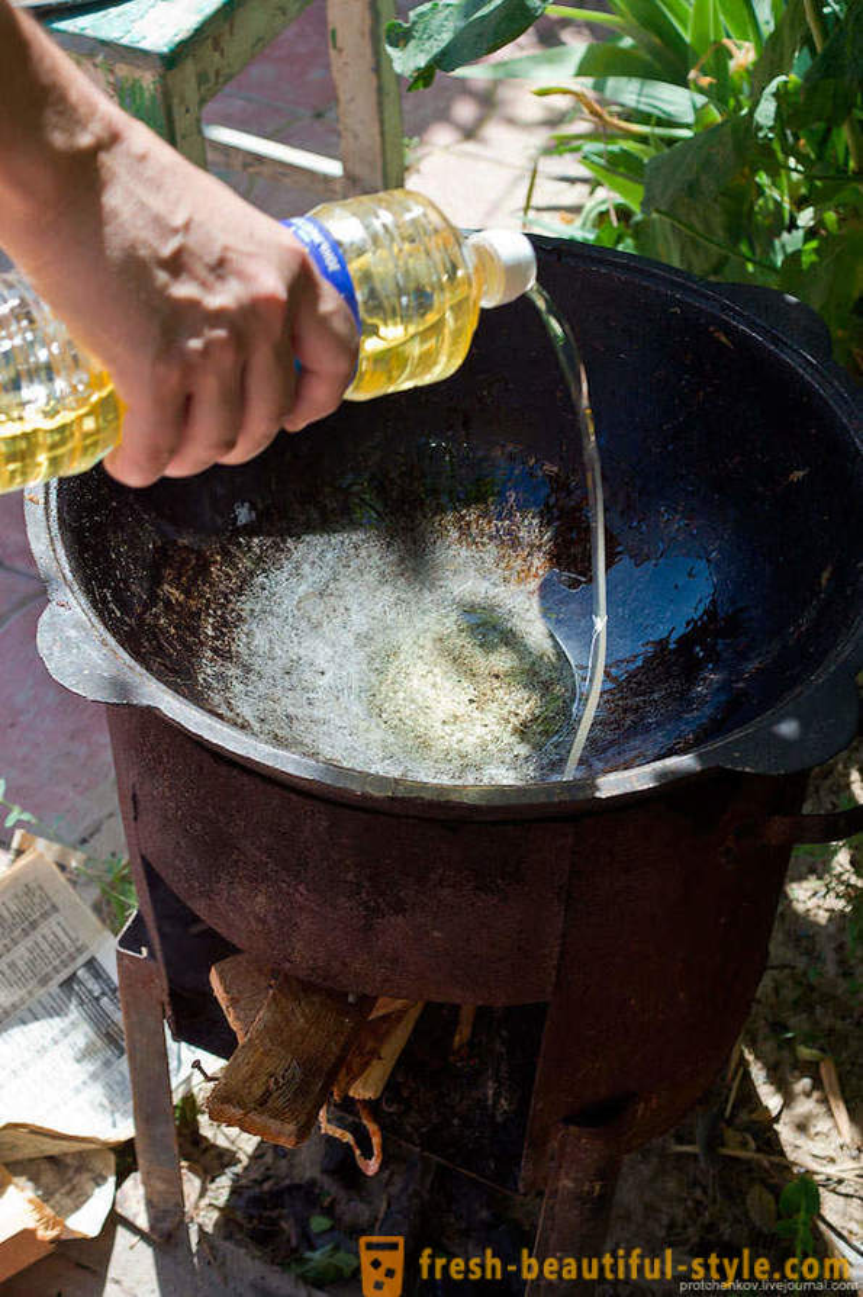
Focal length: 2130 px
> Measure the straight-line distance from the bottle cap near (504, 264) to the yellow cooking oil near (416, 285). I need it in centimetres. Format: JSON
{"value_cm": 4.5}
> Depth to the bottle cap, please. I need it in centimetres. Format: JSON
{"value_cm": 98.8}
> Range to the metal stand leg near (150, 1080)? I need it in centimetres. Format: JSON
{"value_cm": 120.2}
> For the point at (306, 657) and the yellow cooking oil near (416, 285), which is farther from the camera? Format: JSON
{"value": "point at (306, 657)"}
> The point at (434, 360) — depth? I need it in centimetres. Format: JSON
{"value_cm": 104.3}
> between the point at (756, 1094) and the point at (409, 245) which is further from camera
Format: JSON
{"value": "point at (756, 1094)"}
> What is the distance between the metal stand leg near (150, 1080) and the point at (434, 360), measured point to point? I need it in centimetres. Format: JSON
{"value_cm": 44.6}
